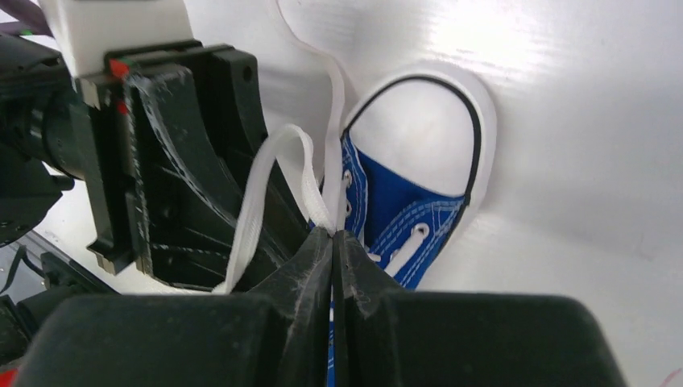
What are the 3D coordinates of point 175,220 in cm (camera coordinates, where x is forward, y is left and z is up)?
(15.4, 7.2, -1.3)

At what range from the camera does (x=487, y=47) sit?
0.177m

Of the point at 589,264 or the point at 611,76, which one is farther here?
the point at 589,264

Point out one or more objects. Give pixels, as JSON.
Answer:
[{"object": "white lace", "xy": [278, 145]}]

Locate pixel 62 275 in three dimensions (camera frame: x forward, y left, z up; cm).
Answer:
(48.8, 39.3, -11.8)

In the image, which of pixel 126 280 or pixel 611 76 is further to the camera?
pixel 126 280

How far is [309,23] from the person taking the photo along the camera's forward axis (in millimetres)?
222

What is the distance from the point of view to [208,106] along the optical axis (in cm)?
15.7

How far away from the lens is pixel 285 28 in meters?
0.231

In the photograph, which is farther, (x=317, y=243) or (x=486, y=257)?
(x=486, y=257)

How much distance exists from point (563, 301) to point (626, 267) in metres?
0.183

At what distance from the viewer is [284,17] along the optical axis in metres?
0.229

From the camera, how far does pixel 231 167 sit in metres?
0.166

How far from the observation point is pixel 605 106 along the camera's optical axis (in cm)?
15.9

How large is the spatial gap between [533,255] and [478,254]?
29 mm

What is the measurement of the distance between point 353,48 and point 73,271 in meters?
0.510

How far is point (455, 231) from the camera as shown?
0.610 ft

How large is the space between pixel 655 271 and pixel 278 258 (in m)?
0.179
